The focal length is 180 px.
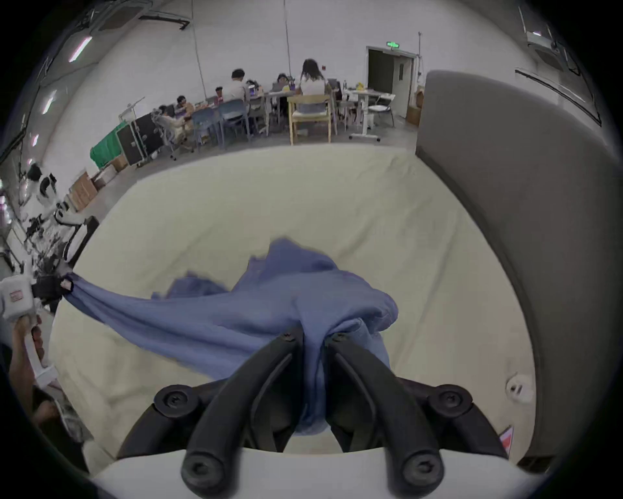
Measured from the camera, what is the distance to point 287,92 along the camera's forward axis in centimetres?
216.2

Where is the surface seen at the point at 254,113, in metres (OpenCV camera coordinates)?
(-0.948, -2.268, 2.437)

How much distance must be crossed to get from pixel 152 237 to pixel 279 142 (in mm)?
2526

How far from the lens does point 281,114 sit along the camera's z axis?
3.24 metres

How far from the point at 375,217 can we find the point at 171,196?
2.804ft

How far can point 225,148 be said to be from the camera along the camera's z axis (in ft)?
8.14

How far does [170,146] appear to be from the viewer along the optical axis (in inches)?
102.22

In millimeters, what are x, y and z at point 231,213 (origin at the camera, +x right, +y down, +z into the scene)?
(-246, -111, 529)

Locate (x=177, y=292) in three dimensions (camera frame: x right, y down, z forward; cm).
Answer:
(-31.1, 9.9, 35.2)

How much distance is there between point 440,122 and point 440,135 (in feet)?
0.20

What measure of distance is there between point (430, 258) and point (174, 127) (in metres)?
4.02

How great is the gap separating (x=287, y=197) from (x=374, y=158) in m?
0.49

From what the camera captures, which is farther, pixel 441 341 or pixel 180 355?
pixel 441 341

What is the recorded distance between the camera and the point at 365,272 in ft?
1.23

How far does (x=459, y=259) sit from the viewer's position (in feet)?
1.24

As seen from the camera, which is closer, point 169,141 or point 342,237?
point 342,237

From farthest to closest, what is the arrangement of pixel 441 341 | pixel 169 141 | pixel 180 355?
1. pixel 169 141
2. pixel 441 341
3. pixel 180 355

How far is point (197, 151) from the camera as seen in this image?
9.056ft

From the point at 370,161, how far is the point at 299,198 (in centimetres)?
41.7

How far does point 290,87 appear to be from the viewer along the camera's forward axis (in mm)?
2198

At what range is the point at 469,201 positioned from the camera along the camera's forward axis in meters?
0.50

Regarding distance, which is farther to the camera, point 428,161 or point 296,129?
point 296,129

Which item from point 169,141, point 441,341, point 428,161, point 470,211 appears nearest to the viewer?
point 441,341
